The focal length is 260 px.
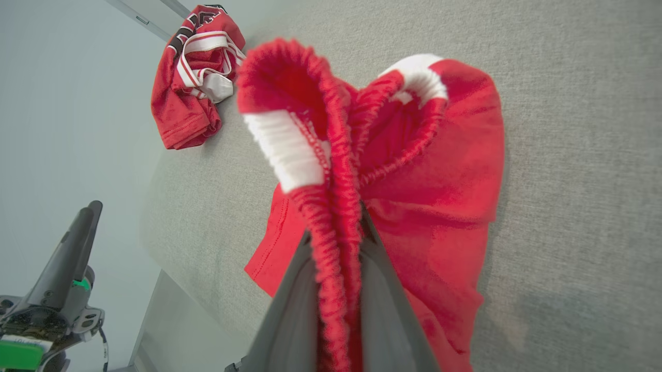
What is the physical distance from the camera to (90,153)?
61.8 cm

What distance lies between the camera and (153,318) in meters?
0.828

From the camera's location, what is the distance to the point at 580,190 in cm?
12.2

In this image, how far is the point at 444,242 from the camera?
0.132m

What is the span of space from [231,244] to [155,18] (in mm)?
759

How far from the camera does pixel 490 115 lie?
13.3 cm

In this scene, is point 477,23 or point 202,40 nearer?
point 477,23

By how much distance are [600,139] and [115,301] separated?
1.005 m

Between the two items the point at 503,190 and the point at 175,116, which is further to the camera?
the point at 175,116

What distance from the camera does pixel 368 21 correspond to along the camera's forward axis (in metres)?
0.246

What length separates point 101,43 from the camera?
603mm

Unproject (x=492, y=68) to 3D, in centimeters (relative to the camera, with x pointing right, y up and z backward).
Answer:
(10.5, 7.4, -16.1)

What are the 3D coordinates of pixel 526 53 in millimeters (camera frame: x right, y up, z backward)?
(121, 80, -152)

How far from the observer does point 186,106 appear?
0.317m

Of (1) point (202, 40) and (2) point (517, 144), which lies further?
(1) point (202, 40)

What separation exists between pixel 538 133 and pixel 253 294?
253 mm

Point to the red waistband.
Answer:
[331, 217]

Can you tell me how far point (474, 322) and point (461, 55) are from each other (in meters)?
0.171
